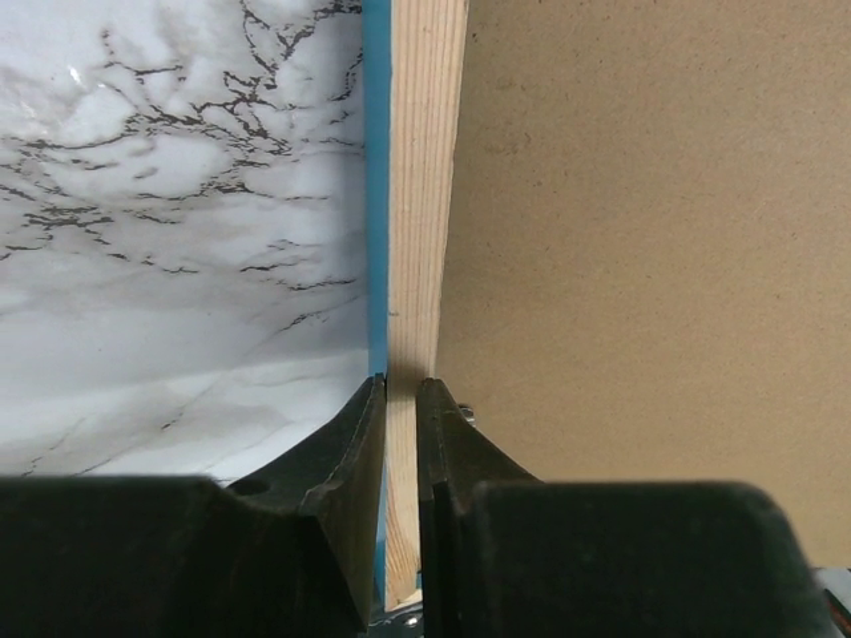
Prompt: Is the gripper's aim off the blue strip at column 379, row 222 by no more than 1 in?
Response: no

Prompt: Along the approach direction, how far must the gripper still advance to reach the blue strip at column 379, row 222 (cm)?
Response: roughly 2.1 cm

